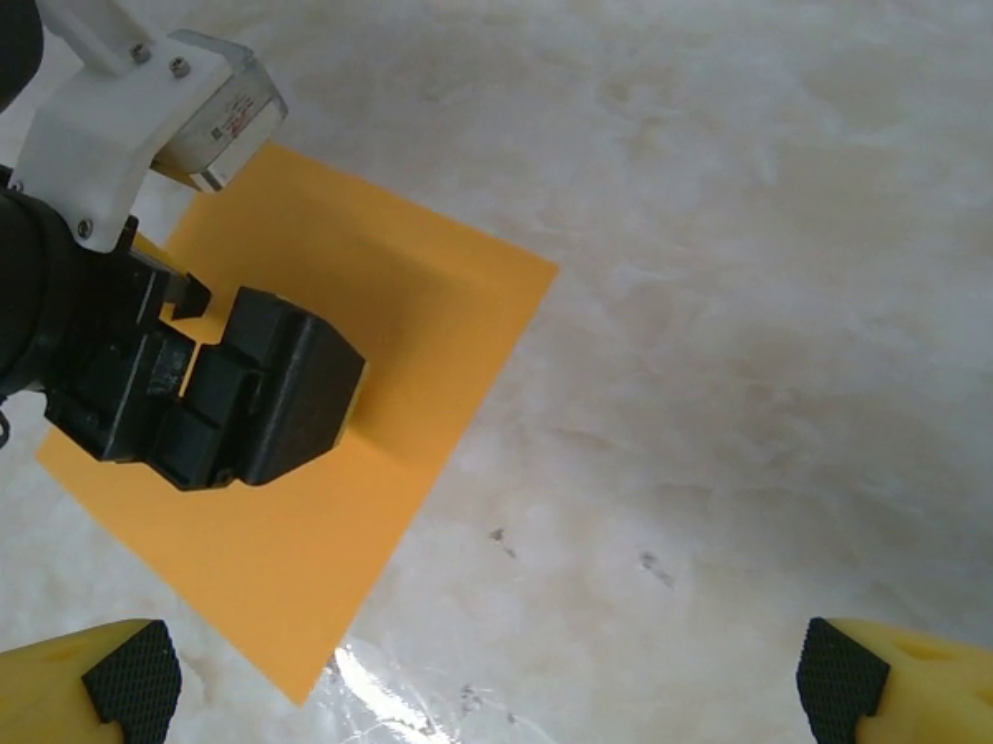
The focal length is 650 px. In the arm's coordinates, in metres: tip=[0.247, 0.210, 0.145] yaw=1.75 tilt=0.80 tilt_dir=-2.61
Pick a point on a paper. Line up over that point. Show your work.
Paper: pixel (335, 529)
Going straight down, the gripper lands at: (627, 621)
Gap right in the image ≈ -0.112 m
Gap up in the image ≈ 0.036 m
Image right, in the arm's axes = (cos(yaw), sin(yaw)) = (cos(1.75), sin(1.75)) = (-0.178, 0.984)
Image up, in the arm's axes = (-sin(yaw), cos(yaw)) = (-0.984, -0.178)
Move = gap right * image right + gap up * image up = -0.112 * (-0.178, 0.984) + 0.036 * (-0.984, -0.178) = (-0.015, -0.117) m
Goal = tip + move = (0.247, 0.210) + (-0.015, -0.117) = (0.232, 0.093) m
Distance to move = sqrt((-0.015)^2 + (-0.117)^2) = 0.118 m
Already lined up (within 0.02 m)? 0.118 >= 0.02, so no
